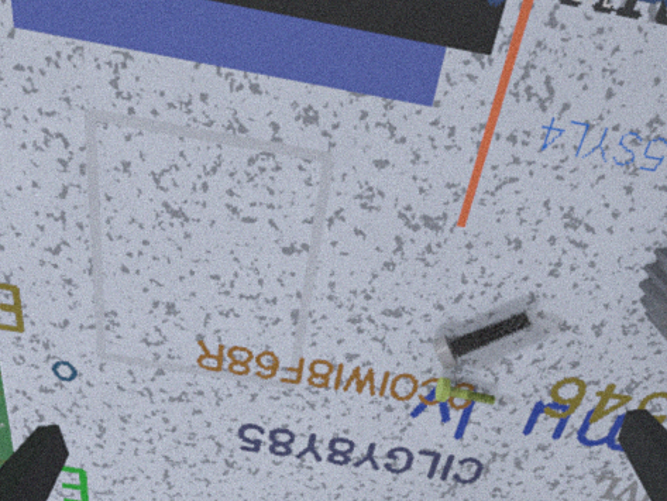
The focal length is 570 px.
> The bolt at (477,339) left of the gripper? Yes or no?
No.
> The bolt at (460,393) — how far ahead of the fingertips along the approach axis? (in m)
0.100
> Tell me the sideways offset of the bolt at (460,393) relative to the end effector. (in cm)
4.8 right
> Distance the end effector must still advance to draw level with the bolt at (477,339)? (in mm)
99
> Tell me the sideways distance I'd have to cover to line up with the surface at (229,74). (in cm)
3.3 left
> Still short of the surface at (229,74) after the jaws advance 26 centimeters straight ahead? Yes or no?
No.
